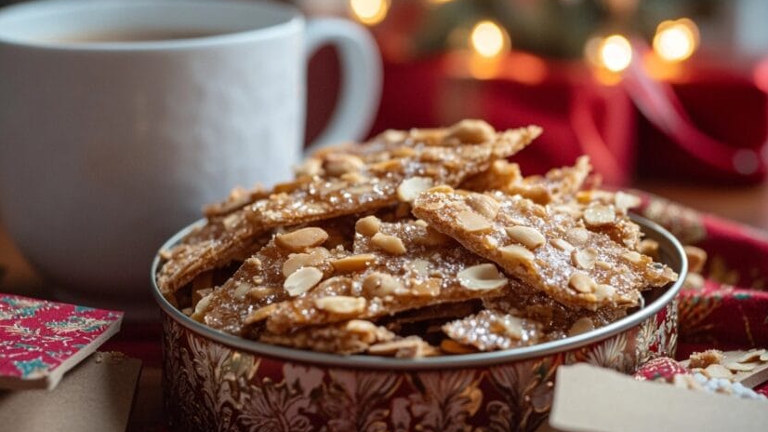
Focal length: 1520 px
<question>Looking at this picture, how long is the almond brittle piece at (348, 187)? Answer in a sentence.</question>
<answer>My estimate is 126 millimetres.</answer>
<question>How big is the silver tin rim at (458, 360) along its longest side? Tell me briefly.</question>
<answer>Estimated 133 millimetres.</answer>
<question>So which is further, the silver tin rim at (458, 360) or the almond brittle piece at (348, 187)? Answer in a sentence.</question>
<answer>It's the almond brittle piece.</answer>
